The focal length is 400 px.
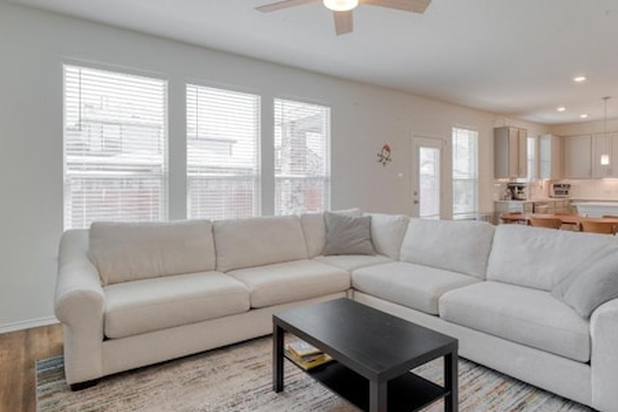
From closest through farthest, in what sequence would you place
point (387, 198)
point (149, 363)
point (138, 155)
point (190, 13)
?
point (149, 363), point (190, 13), point (138, 155), point (387, 198)

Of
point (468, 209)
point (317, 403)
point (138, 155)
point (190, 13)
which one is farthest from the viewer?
point (468, 209)

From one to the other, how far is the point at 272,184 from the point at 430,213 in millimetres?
3224

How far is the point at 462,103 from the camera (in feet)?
22.9

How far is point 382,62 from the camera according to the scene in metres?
4.75

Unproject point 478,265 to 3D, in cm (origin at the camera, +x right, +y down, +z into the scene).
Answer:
(136, 47, 310)

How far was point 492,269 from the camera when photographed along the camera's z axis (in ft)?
9.84

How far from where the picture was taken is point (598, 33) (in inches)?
140

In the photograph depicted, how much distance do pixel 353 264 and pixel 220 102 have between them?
235 centimetres

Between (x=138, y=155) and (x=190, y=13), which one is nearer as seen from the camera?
(x=190, y=13)

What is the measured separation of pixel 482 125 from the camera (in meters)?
7.62

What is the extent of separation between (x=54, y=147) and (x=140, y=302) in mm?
1900

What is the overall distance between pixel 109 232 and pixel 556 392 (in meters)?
3.20

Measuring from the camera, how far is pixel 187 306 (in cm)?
276

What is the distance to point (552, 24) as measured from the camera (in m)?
3.39

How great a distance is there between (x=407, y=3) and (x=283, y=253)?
2374 mm

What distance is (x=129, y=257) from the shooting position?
10.4 ft

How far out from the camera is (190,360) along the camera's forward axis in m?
2.85

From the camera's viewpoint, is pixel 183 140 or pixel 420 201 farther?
pixel 420 201

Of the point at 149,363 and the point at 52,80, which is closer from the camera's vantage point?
the point at 149,363

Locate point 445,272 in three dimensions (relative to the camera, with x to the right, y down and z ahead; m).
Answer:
(1.14, 0.55, 3.23)

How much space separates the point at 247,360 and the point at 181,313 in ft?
1.81

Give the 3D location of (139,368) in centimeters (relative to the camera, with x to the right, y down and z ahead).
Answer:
(-110, 106, 275)
